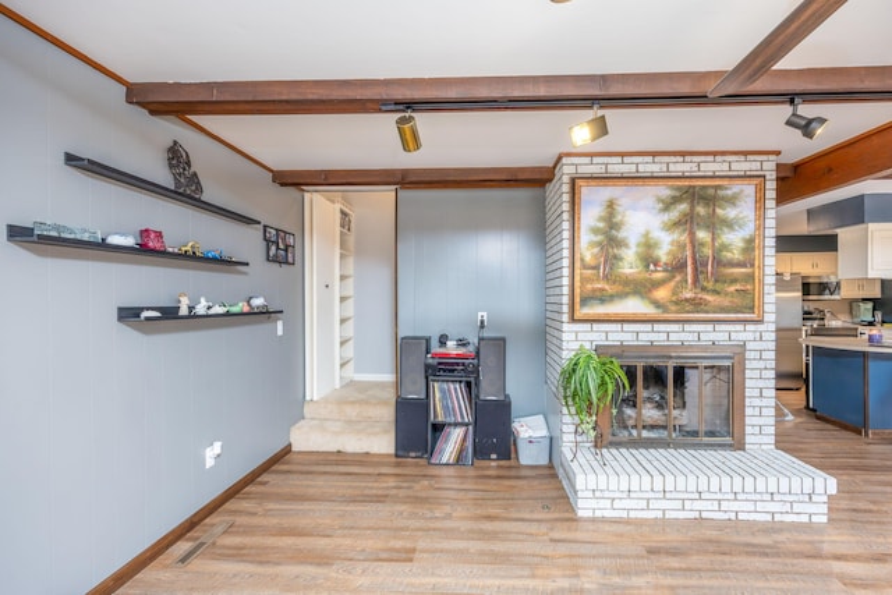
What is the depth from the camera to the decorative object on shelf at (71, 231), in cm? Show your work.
Edge pixels: (32, 227), (101, 237)
True span across the line of sight ~ 26.7 cm
Span in the image = sqrt((101 - 32)**2 + (237 - 227)**2) = 70 px
Focal length ~ 400 px
Distance from the camera = focal length * true span / span in the image = 400 * 26.7 / 70 = 152.6 cm
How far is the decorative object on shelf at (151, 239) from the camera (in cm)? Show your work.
Edge pixels: (139, 245), (166, 245)
True span across the line of sight ~ 12.8 cm
Span in the image = 166 - 139 = 27 px
Distance from the camera = focal length * true span / span in the image = 400 * 12.8 / 27 = 189.6 cm
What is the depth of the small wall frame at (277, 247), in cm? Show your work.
Edge pixels: (279, 228), (279, 264)
True span across the line of sight ~ 29.3 cm
Span in the image = 264 - 228 = 36 px
Distance from the camera = focal length * true span / span in the image = 400 * 29.3 / 36 = 325.6 cm
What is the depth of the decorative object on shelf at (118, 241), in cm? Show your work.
Edge pixels: (104, 239), (136, 242)
True span across the line of sight ~ 14.1 cm
Span in the image = sqrt((136 - 104)**2 + (242 - 239)**2) = 32 px
Distance from the camera = focal length * true span / span in the image = 400 * 14.1 / 32 = 176.2 cm
